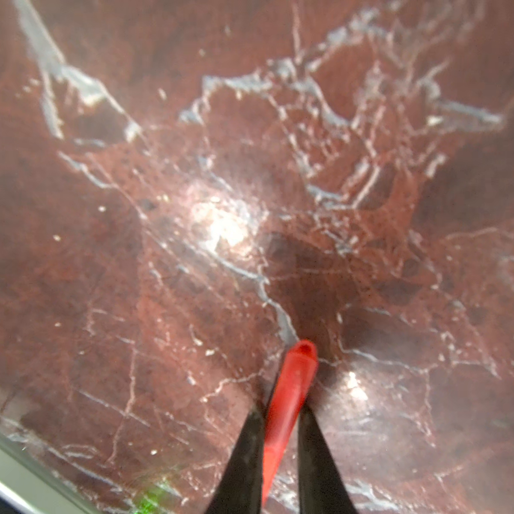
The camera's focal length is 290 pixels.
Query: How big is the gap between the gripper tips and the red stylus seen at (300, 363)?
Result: Roughly 2.5 centimeters.
